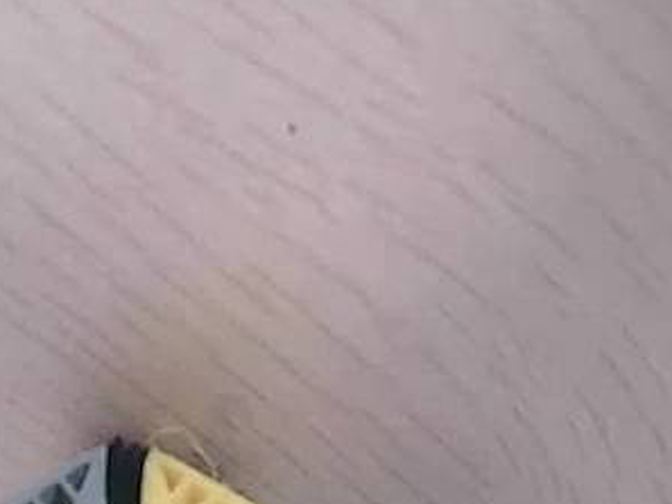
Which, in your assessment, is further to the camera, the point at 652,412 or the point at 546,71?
the point at 652,412

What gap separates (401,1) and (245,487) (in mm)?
59

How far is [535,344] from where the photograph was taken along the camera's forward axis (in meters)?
0.118

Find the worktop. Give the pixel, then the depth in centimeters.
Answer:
(385, 136), 10.2 centimeters

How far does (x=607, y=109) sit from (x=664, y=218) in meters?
0.015

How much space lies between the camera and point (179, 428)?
0.116m

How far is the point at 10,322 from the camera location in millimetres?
105

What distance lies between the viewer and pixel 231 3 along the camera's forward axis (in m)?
0.093

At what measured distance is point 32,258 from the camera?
102 millimetres

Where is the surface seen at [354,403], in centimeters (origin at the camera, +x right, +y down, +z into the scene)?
(0.2, 1.7, 11.8)

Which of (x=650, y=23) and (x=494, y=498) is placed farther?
(x=494, y=498)

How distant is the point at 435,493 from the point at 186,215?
1.93 inches

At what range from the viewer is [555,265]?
0.371ft

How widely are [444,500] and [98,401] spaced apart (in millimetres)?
45

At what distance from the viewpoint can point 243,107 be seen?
3.87 inches

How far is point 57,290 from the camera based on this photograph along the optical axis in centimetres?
10.4

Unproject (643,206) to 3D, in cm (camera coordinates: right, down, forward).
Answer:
(3.1, -0.4, 11.1)

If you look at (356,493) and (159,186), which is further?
(356,493)
